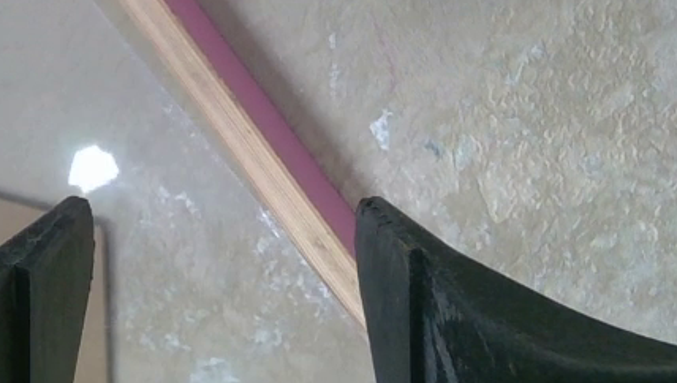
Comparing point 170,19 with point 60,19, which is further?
point 60,19

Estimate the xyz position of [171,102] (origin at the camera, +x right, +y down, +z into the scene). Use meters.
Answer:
(-0.066, -0.035, 0.263)

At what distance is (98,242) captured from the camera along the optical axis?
0.29 metres

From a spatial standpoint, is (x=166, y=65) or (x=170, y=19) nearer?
(x=170, y=19)

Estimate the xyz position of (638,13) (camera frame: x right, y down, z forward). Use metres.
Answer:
(0.081, -0.049, 0.198)

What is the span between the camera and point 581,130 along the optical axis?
212 millimetres

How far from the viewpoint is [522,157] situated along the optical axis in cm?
22.0

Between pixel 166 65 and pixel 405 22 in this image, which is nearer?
pixel 405 22

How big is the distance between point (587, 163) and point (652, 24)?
4.2cm

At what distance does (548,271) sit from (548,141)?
0.134 feet

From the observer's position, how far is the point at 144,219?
0.925 feet

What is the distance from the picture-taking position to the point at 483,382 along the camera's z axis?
0.08 metres

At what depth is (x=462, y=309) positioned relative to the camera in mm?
90

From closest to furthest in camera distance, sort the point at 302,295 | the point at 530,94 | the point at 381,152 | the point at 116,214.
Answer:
the point at 530,94 → the point at 381,152 → the point at 302,295 → the point at 116,214

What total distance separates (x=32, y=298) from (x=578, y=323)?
0.242 feet

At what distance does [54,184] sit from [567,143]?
21.2cm

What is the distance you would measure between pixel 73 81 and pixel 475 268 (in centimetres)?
22.3

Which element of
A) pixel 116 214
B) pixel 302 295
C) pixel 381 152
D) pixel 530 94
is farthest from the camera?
pixel 116 214

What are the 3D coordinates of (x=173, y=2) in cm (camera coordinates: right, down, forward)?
(-5.9, -6.8, 23.6)

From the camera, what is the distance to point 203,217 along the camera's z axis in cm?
27.1

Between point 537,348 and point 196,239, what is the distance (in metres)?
0.21

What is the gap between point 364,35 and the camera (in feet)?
0.75

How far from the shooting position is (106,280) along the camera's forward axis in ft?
0.98
